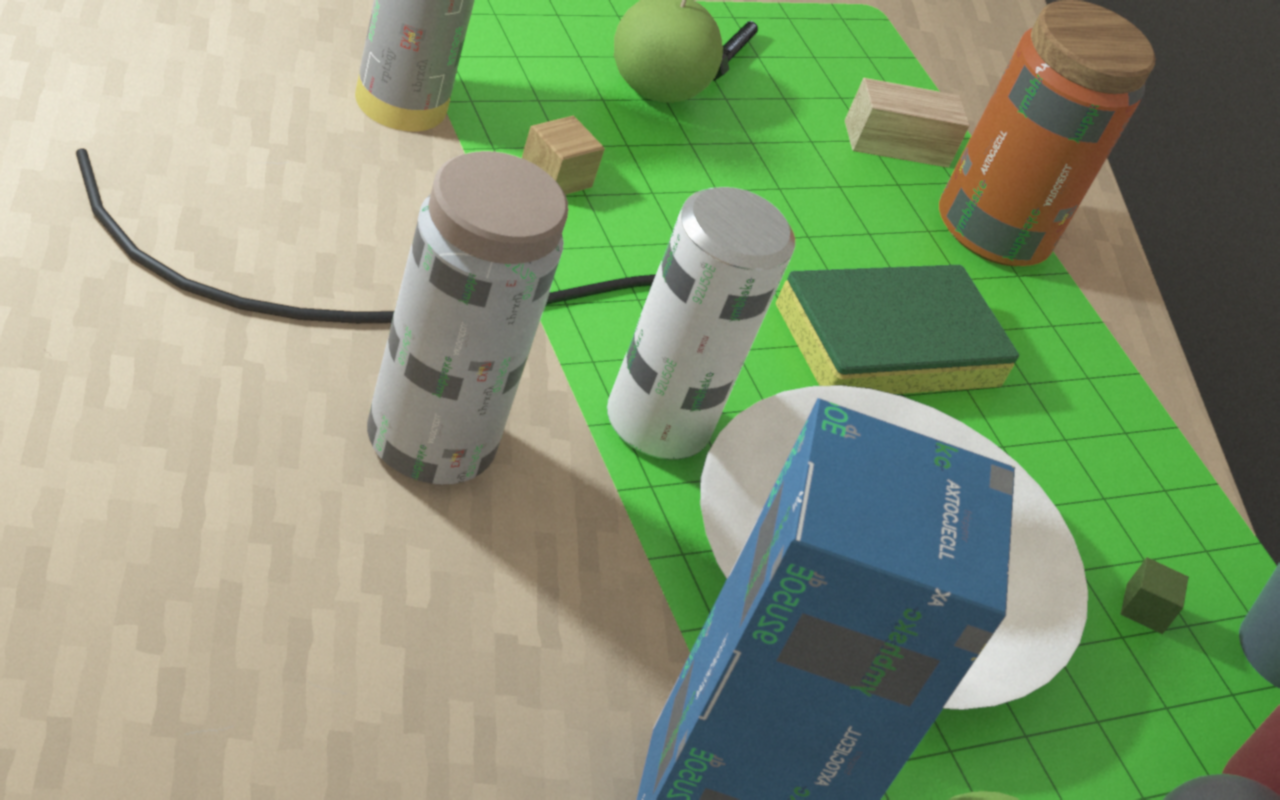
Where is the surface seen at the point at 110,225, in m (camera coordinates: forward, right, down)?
(0.874, -0.255, -0.084)

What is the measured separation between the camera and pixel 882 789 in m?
0.65

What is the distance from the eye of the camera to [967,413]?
0.96 metres

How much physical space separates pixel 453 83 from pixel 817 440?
46.0 centimetres

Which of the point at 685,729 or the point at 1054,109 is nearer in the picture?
the point at 685,729

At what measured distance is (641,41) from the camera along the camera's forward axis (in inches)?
40.98

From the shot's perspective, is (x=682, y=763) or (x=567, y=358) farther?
(x=567, y=358)

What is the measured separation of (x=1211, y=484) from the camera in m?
0.98

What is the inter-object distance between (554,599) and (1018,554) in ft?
0.78

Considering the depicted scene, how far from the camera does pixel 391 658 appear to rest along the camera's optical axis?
75.3 centimetres

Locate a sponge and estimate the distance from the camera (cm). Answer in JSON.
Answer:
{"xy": [896, 329], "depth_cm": 95.3}

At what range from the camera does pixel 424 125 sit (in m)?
1.00

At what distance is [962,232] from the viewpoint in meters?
1.05

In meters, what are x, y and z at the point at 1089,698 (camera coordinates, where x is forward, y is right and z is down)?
(0.845, 0.209, 0.139)

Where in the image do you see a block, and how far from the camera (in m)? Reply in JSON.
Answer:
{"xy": [906, 123], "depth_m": 1.088}

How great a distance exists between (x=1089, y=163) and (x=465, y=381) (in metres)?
0.42

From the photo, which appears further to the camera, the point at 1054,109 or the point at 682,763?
the point at 1054,109

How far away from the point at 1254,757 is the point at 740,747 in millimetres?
284

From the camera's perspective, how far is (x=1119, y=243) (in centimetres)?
111.2
